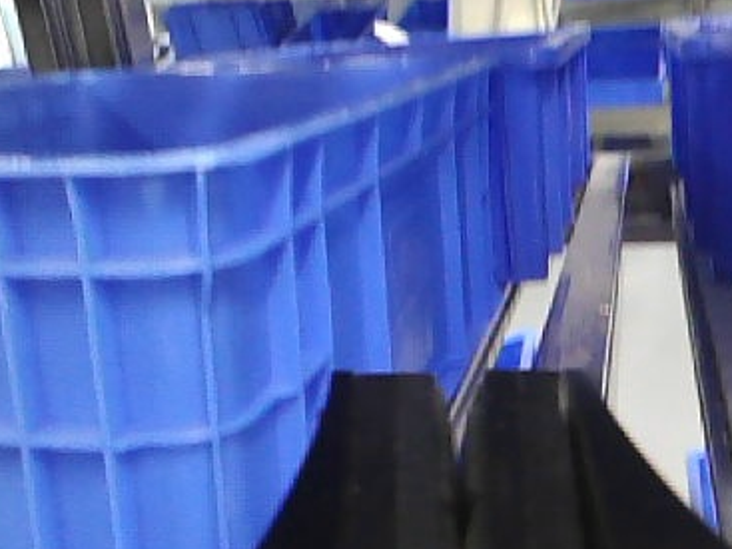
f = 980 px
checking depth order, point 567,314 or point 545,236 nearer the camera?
point 567,314

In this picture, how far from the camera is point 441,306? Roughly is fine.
about 51 cm

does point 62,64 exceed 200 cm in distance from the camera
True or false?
false

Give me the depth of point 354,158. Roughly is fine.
about 35 cm

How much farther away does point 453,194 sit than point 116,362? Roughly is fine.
about 24 cm

